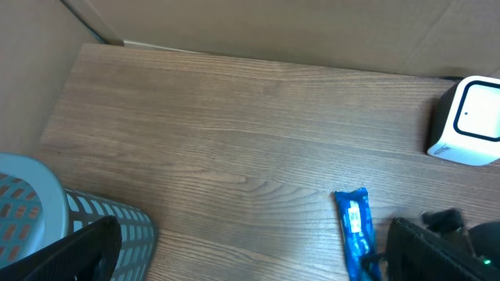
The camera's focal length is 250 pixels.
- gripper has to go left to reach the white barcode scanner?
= No.
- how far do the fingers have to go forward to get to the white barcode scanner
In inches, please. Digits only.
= 11.5
